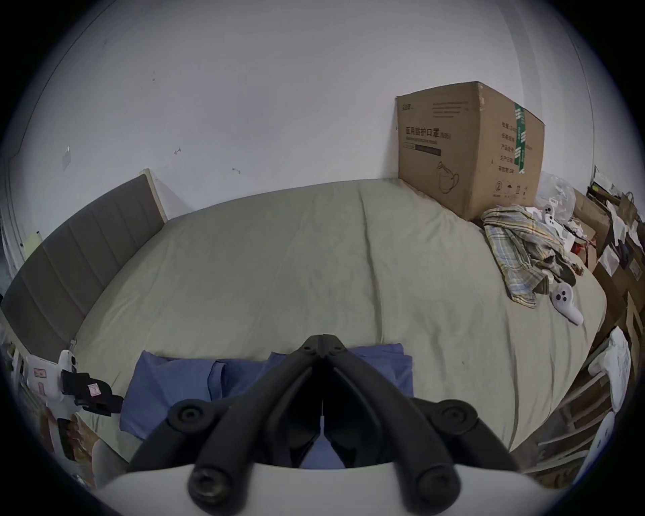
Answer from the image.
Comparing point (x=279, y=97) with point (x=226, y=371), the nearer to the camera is point (x=226, y=371).
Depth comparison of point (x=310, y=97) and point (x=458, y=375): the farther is point (x=310, y=97).
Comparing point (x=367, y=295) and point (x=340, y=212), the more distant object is point (x=340, y=212).
